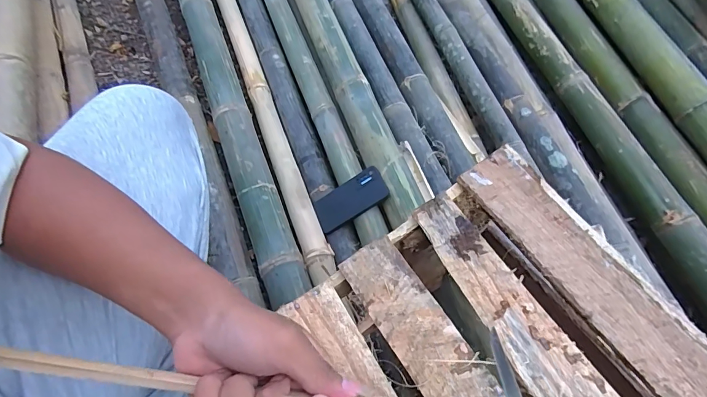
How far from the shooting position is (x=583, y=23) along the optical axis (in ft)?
3.813

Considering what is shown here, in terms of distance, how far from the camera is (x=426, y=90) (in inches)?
37.75

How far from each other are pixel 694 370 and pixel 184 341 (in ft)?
1.262

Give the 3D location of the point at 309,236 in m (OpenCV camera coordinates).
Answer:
(-0.086, 0.076, 0.792)

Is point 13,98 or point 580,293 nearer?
point 580,293

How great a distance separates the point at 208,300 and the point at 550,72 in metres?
1.134

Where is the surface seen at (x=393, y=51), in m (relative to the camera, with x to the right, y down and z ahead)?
(0.101, -0.367, 1.008)

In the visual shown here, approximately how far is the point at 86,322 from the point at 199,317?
0.201 meters

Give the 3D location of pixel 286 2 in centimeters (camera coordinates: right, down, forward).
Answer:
(-18.1, -53.3, 109.2)

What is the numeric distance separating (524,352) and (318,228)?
20.42 inches

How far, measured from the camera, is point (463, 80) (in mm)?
1076

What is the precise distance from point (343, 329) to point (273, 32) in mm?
927

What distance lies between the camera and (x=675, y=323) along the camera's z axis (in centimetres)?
33.4

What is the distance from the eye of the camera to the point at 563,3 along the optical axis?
1208 mm

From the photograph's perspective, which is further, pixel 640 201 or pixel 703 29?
pixel 703 29

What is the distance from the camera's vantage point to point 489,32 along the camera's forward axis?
3.894ft

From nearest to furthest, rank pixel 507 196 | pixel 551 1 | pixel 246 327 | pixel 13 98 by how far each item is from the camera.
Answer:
pixel 246 327 → pixel 507 196 → pixel 13 98 → pixel 551 1

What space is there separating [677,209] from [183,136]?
987 millimetres

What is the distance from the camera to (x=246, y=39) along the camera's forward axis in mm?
1081

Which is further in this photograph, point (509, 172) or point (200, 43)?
point (200, 43)

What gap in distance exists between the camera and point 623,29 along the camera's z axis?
1064mm

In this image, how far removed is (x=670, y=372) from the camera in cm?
31.4

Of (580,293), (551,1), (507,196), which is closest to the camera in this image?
(580,293)
